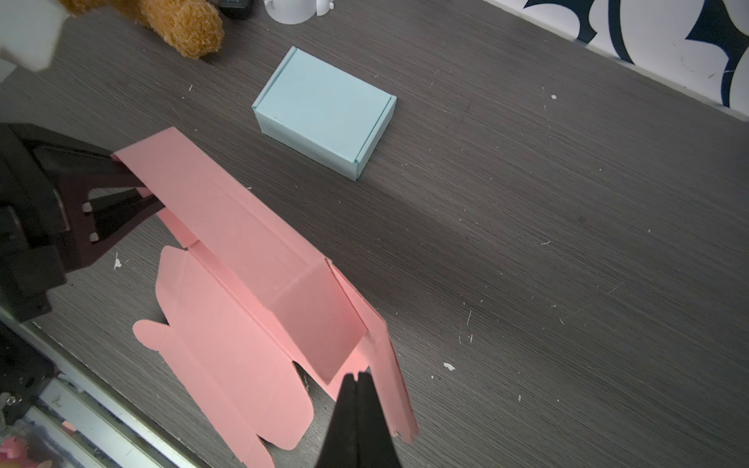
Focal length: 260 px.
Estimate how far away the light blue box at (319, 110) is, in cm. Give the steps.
Physical size ≈ 15.9 cm
Edge pixels: (267, 84), (378, 140)
Size in the image = √((378 - 267)² + (140 - 84)²) = 124 px
Distance from the camera = focal length × physical size / size in the image = 260 × 15.9 / 124 = 33.3 cm
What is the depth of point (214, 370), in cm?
27.7
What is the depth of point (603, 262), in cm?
32.6
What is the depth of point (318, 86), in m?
0.333
